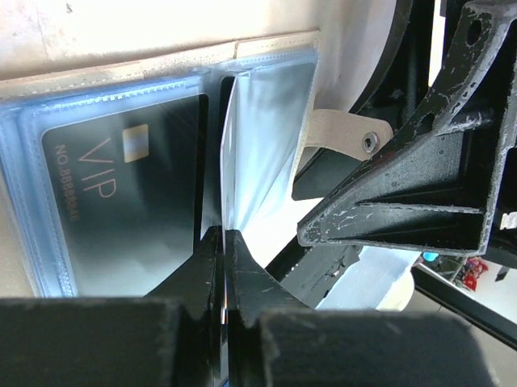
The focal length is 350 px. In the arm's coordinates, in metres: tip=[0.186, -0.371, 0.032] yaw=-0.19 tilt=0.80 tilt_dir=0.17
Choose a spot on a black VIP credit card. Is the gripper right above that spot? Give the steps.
Black VIP credit card: pixel (125, 156)
Spot straight below the gripper: (194, 218)
Gap right in the image ≈ -0.029 m
Gap up in the image ≈ 0.043 m
Image right, in the arm's axes = (cos(yaw), sin(yaw)) = (cos(-0.19), sin(-0.19)) = (0.982, -0.189)
Image up, in the arm's axes = (-sin(yaw), cos(yaw)) = (0.189, 0.982)
Move = gap right × image right + gap up × image up = -0.029 × (0.982, -0.189) + 0.043 × (0.189, 0.982) = (-0.020, 0.048) m
Goal = tip + move = (0.186, -0.371) + (-0.020, 0.048) = (0.166, -0.323) m
Distance to move = √((-0.020)² + 0.048²) = 0.052 m
Lined up (within 0.02 m)? 0.052 ≥ 0.02, so no
